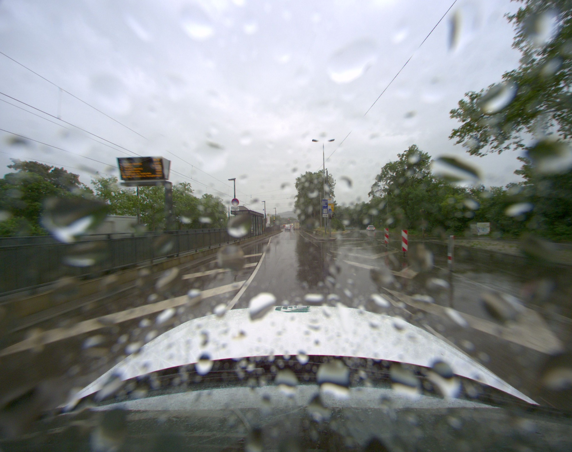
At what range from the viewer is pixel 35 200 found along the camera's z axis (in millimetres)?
32970

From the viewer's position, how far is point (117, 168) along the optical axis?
7.50 m

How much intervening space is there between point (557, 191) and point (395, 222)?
23760 millimetres

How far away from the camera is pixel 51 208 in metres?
28.8

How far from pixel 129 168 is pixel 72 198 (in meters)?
34.8

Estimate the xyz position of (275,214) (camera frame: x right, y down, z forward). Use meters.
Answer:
(-3.05, -2.19, 46.15)

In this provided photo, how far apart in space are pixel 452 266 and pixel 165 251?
879cm

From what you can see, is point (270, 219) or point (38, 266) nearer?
point (38, 266)

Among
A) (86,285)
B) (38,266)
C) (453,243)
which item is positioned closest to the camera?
(38,266)

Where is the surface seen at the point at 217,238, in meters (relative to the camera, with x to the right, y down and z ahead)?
(-4.01, 0.73, 11.84)

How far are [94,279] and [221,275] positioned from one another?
293 cm

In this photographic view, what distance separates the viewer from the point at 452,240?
6.13 meters

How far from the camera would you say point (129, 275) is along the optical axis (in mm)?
5480

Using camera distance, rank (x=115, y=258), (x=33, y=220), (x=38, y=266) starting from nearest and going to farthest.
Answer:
(x=38, y=266)
(x=115, y=258)
(x=33, y=220)

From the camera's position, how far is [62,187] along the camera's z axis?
107 ft

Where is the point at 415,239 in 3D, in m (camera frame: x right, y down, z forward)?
(5.80, 0.66, 9.87)

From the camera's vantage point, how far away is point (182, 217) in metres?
58.0

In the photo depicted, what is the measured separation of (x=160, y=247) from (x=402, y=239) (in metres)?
10.0

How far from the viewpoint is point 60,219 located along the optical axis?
2989 cm

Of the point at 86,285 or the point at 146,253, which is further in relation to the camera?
the point at 146,253

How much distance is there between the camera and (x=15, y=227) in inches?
922

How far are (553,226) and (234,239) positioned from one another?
2330 cm
